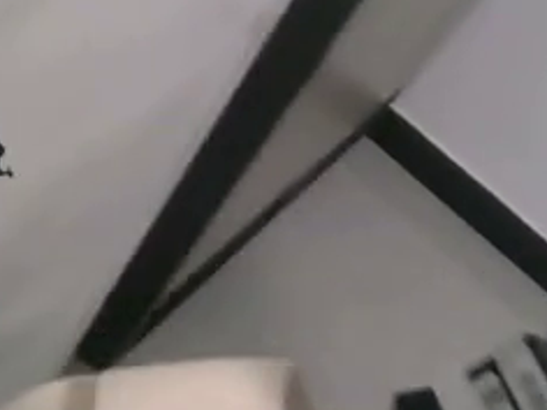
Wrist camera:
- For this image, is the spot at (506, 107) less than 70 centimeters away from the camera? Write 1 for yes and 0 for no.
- 0
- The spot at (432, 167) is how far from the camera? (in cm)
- 159.7 centimeters
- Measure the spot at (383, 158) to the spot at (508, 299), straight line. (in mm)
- 388 millimeters
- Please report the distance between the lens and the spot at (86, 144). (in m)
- 0.394 meters
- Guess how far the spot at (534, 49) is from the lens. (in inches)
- 54.8 inches
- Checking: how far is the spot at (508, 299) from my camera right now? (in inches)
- 60.1 inches
